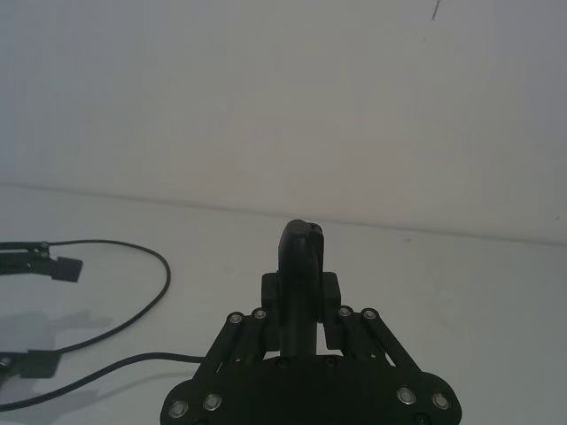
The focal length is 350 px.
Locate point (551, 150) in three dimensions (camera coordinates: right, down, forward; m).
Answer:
(0.399, -0.092, 0.516)

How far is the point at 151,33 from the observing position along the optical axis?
0.512m

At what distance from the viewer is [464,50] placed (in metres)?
0.466

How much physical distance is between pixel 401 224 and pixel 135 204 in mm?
482

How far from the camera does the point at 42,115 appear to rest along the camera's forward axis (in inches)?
23.92

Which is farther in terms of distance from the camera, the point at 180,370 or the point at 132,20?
the point at 132,20

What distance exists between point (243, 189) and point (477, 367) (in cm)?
43.4

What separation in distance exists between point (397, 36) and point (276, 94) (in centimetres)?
18.6

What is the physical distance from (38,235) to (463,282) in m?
0.640

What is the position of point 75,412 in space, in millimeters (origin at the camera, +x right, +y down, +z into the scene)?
(-184, 176, 303)

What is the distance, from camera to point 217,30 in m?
0.498

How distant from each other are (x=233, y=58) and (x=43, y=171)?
447mm

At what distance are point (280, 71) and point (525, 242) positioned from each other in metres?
0.497

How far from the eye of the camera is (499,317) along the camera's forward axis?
0.411 m

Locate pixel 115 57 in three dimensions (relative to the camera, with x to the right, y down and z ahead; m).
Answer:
(-0.265, -0.243, 0.538)

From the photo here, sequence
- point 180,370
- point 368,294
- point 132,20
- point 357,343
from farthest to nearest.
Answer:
point 132,20 → point 368,294 → point 180,370 → point 357,343

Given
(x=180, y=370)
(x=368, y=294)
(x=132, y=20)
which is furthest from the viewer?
(x=132, y=20)

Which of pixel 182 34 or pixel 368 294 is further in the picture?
pixel 182 34

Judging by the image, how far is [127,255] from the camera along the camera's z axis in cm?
50.2

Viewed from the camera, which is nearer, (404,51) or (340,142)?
(404,51)

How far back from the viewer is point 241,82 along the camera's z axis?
0.533 m

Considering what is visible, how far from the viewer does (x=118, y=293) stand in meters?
0.435

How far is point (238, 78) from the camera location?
529 millimetres
